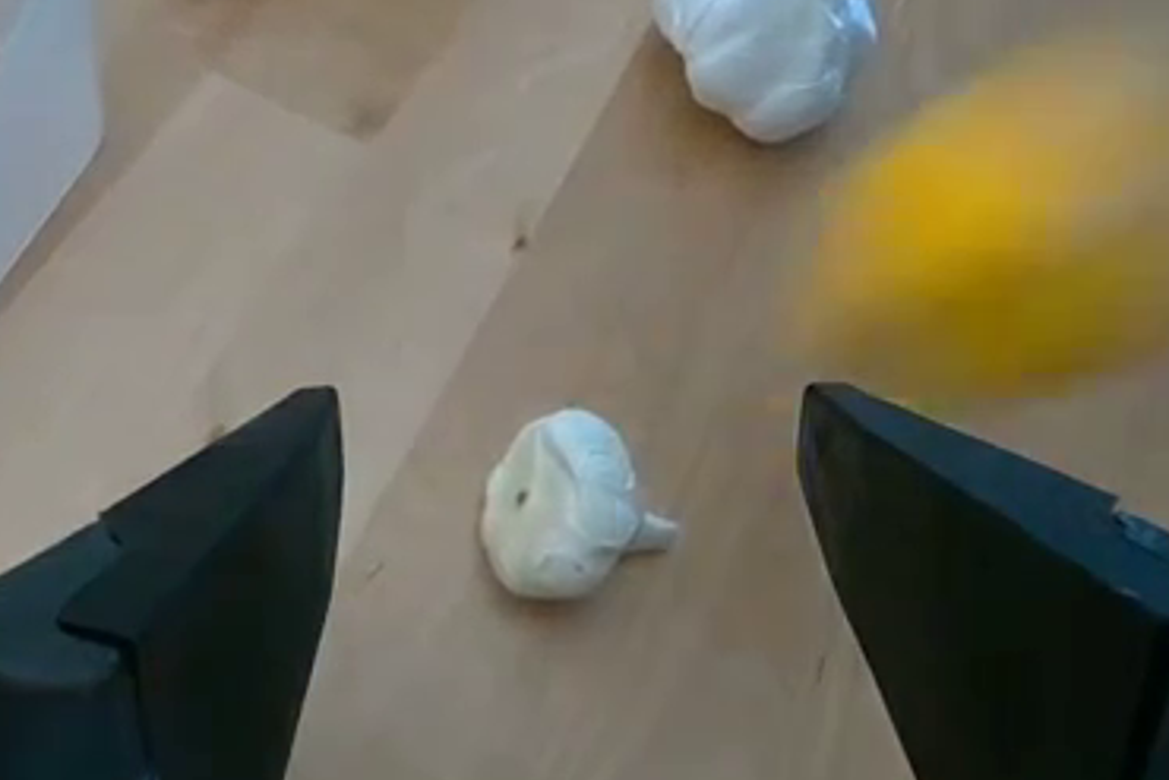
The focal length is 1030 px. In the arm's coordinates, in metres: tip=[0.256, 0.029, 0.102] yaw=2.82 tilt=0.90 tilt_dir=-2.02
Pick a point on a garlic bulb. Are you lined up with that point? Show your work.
Garlic bulb: pixel (567, 522)
Going straight down, the gripper lands at: (434, 649)
Error right in the image ≈ 0.021 m
Error up in the image ≈ 0.019 m
Image right, in the arm's axes = (cos(yaw), sin(yaw)) = (cos(2.82), sin(2.82)) = (-0.949, 0.316)
Image up, in the arm's axes = (-sin(yaw), cos(yaw)) = (-0.316, -0.949)
Move = error right * image right + error up * image up = 0.021 * (-0.949, 0.316) + 0.019 * (-0.316, -0.949) = (-0.026, -0.011) m
New position = tip + move = (0.256, 0.029) + (-0.026, -0.011) = (0.230, 0.018) m
Length of the move = sqrt((-0.026)^2 + (-0.011)^2) = 0.028 m
Lined up (within 0.02 m)? 0.028 >= 0.02, so no
